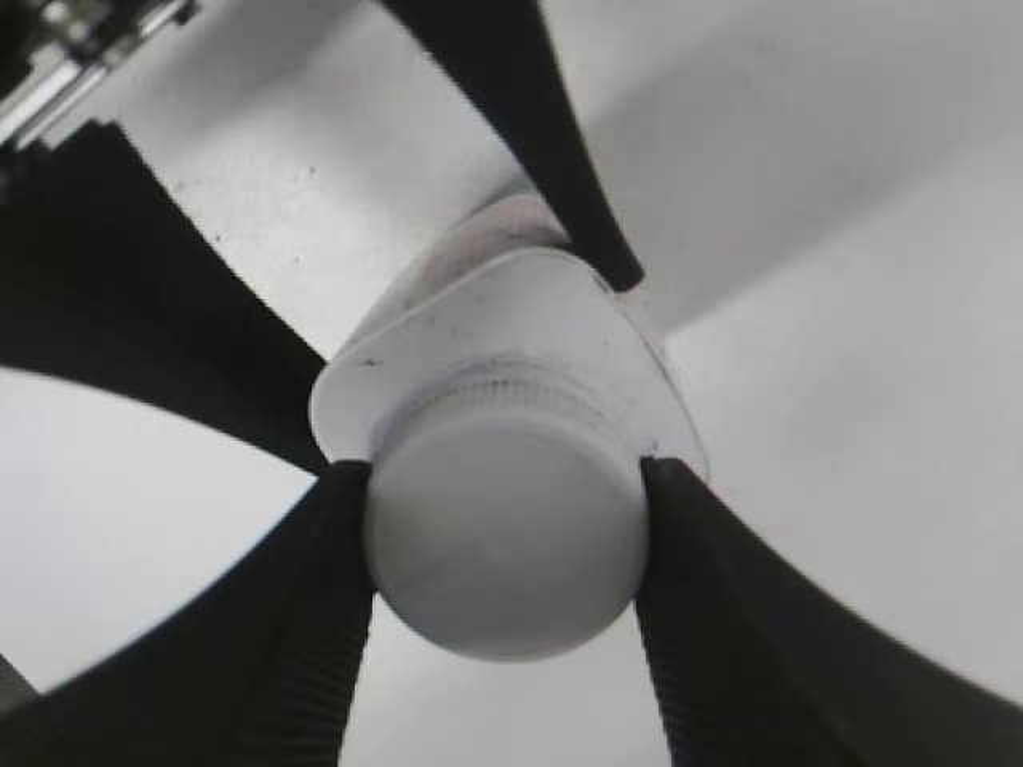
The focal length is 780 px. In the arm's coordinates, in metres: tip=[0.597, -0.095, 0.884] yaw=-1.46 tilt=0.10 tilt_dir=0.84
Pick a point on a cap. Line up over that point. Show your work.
Cap: at (504, 536)
Where the gripper would land: (507, 519)
Gap right in the picture ≈ 0.001 m
Gap up in the picture ≈ 0.010 m (measured in the arm's xy plane; from this camera angle, the point appears below the landing spot)
Picture right, in the arm's axes = (cos(yaw), sin(yaw)) = (cos(-1.46), sin(-1.46)) = (0.111, -0.994)
Picture up, in the arm's axes = (-sin(yaw), cos(yaw)) = (0.994, 0.111)
Move = gap right × picture right + gap up × picture up = 0.001 × (0.111, -0.994) + 0.010 × (0.994, 0.111) = (0.010, 0.000) m
Goal = tip + move = (0.597, -0.095) + (0.010, 0.000) = (0.607, -0.095) m
Length of the move = √(0.010² + 0.000²) = 0.010 m
Already lined up (within 0.02 m)? 0.010 < 0.02, so yes
